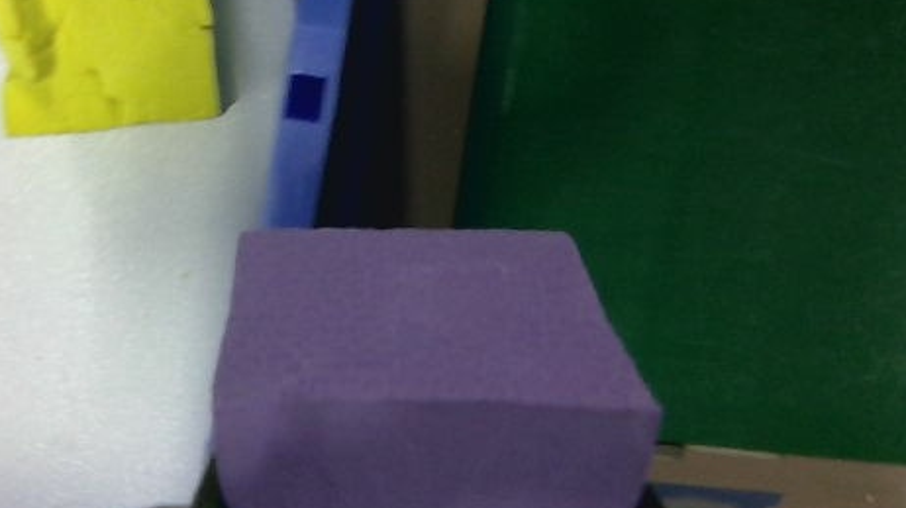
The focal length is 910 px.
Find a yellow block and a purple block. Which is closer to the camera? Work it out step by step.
Yellow block: pixel (100, 2), depth ≈ 24.2 cm
Purple block: pixel (440, 418), depth ≈ 10.8 cm
Depths: 10.8 < 24.2
Answer: purple block
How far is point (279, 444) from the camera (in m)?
0.111
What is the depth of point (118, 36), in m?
0.243
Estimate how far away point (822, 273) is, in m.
0.273
